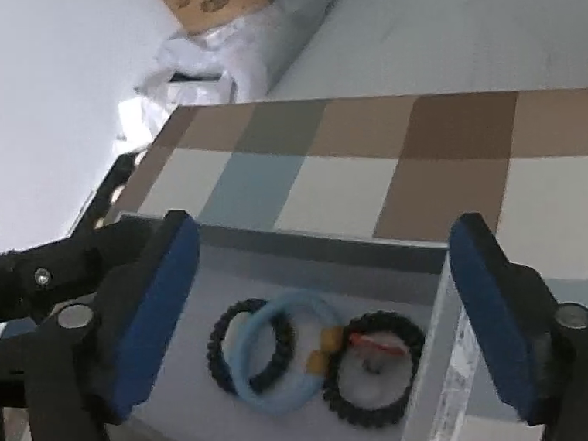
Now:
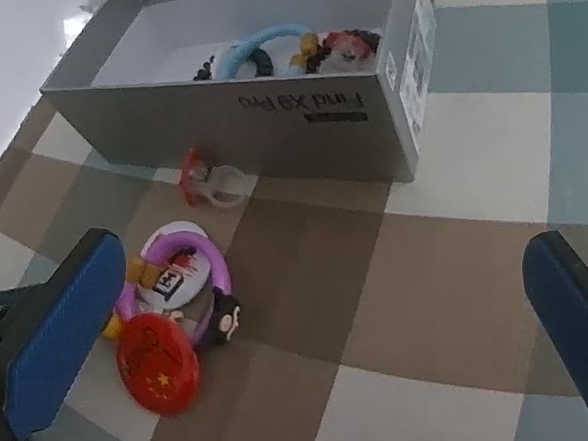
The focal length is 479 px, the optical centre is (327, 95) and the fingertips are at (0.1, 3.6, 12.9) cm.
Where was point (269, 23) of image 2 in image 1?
[295, 285]
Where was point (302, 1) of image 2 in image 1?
[331, 277]
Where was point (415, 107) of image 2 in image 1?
out of view
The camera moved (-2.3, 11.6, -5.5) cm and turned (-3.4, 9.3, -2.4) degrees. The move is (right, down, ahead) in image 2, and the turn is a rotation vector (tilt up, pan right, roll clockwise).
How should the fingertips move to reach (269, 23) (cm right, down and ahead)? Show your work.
Match in image 1: (295, 285)
Lens distortion: small
Corrected for the turn = (295, 285) rotated by (3.4, -9.3, 2.4) degrees = (209, 254)
Shift in y = 254 - 23 = 231 px
Pixels from centre = 254 - 95 = 159 px
Depth = (focal length * move down - pixels from centre * move ahead) / shift = (479 * 11.6 - 159 * (-5.5)) / 231 = (5556.4 - (-874.5)) / 231 = 6430.9 / 231 = 27.8 cm
Right of the camera = (x - centre x) * depth / focal length = (269 - 327) * 27.8 / 479 = -3.4 cm
Down from the camera = (y - centre y) * depth / focal length = (23 - 95) * 27.8 / 479 = -4.2 cm
Offset = (right, down, depth) - fingertips = (-3.4, -4.2, 27.8) - (0.1, 3.6, 12.9) = (-3.5, -7.8, 14.9) cm
Would the fingertips close on that exact spot? no
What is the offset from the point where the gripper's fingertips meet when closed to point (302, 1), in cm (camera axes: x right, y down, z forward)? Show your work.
Match in image 1: (331, 277)
Lens distortion: small
Corrected for the turn = (331, 277) rotated by (3.4, -9.3, 2.4) degrees = (246, 246)
Shift in y = 246 - 1 = 245 px
Pixels from centre = 246 - 95 = 151 px
Depth = (focal length * move down - pixels from centre * move ahead) / shift = (479 * 11.6 - 151 * (-5.5)) / 245 = (5556.4 - (-830.5)) / 245 = 6386.9 / 245 = 26.1 cm
Right of the camera = (x - centre x) * depth / focal length = (302 - 327) * 26.1 / 479 = -1.4 cm
Down from the camera = (y - centre y) * depth / focal length = (1 - 95) * 26.1 / 479 = -5.1 cm
Offset = (right, down, depth) - fingertips = (-1.4, -5.1, 26.1) - (0.1, 3.6, 12.9) = (-1.5, -8.7, 13.2) cm
Would the fingertips close on that exact spot? no
